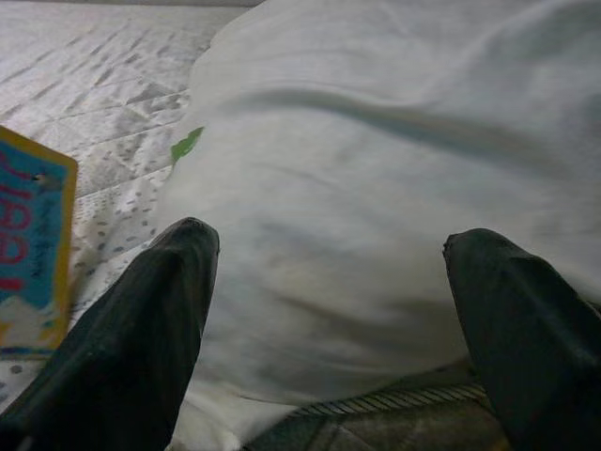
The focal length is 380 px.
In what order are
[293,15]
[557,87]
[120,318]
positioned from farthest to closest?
[293,15] > [557,87] > [120,318]

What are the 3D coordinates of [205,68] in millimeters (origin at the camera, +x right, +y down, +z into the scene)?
(-86, -137, 342)

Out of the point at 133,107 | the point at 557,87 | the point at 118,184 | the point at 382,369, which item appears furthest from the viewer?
the point at 133,107

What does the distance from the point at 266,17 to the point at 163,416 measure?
349 mm

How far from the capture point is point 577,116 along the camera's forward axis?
145mm

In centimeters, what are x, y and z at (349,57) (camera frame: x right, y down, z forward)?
(2.6, -8.8, 20.5)

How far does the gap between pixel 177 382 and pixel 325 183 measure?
0.368 feet

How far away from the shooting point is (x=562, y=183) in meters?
0.145

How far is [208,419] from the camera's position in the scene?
0.198 meters

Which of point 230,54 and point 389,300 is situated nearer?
point 389,300

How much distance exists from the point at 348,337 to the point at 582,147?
0.393ft

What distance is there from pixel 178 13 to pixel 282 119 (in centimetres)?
112.4

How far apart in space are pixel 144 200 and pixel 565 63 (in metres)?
0.349

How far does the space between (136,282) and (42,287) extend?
240mm

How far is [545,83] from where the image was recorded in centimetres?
14.8

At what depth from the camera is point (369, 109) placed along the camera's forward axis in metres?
0.172

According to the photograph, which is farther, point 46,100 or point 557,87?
point 46,100

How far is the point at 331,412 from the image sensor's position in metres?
0.218

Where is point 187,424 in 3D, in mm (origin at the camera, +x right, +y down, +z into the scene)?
(-60, 106, 199)

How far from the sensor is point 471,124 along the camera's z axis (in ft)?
0.498

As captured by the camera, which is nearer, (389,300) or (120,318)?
(120,318)

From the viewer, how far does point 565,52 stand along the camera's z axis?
0.148 m

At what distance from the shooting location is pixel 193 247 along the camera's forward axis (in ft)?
0.275
